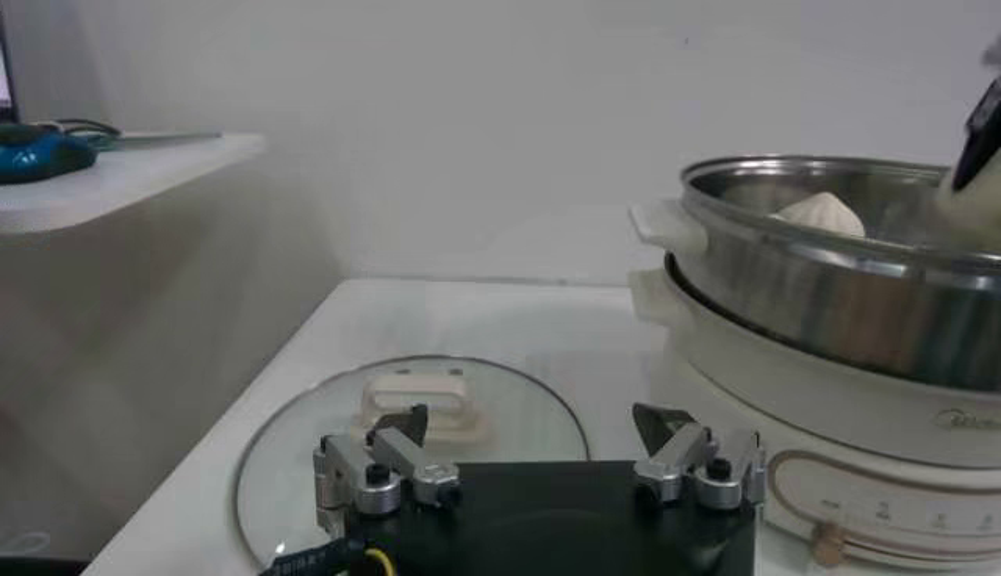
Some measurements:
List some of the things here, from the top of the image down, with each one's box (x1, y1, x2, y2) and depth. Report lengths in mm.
blue computer mouse: [0, 124, 97, 185], 373 mm
stainless steel steamer pot: [633, 155, 1001, 391], 258 mm
white electric cooker: [630, 268, 1001, 570], 292 mm
glass pot lid: [233, 355, 590, 567], 432 mm

